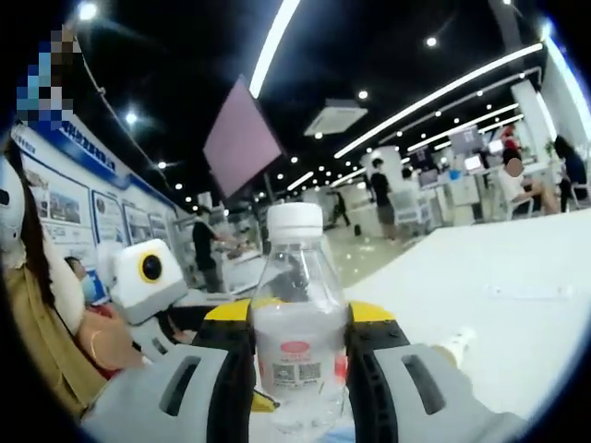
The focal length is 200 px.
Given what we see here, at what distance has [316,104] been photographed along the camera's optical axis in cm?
284.5

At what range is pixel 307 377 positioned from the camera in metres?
0.075

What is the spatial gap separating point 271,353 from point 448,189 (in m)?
5.129

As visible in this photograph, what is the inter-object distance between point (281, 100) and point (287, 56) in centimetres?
85.4

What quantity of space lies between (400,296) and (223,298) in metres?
0.500

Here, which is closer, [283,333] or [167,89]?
[283,333]

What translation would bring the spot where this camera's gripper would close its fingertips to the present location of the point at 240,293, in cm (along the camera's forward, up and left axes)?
(45.4, -19.2, 20.3)

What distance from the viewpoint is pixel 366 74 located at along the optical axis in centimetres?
226.0

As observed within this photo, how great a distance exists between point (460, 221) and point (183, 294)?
13.484 ft

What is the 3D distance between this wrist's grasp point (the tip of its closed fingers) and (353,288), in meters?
0.594

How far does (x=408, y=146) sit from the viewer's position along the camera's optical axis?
4615 mm

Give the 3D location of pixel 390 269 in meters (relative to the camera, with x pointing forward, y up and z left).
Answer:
(0.701, -0.203, -0.359)

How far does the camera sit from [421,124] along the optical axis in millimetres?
4139

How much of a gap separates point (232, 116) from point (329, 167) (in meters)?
4.535

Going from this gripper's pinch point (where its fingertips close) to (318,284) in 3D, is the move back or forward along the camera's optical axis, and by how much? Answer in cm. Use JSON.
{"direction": "back", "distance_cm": 3.7}

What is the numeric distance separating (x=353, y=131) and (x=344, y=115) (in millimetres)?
1283

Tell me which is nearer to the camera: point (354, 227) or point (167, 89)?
point (167, 89)

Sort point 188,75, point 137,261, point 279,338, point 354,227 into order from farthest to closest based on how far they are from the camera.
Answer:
point 354,227 > point 188,75 > point 137,261 > point 279,338

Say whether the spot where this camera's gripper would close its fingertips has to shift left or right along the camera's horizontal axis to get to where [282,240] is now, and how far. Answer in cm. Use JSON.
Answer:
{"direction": "left", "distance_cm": 2.0}

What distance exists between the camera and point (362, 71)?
218.8 cm

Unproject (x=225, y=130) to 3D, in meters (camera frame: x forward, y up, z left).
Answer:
(0.743, 0.376, 0.319)

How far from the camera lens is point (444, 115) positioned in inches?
143.58

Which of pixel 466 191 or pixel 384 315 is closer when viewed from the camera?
pixel 384 315

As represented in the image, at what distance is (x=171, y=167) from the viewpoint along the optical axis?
125.92 inches

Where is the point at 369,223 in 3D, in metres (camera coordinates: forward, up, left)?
(4.574, -0.146, -1.710)

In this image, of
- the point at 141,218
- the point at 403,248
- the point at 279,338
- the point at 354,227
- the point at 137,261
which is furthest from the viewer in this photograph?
the point at 354,227

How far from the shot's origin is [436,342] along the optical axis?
0.810ft
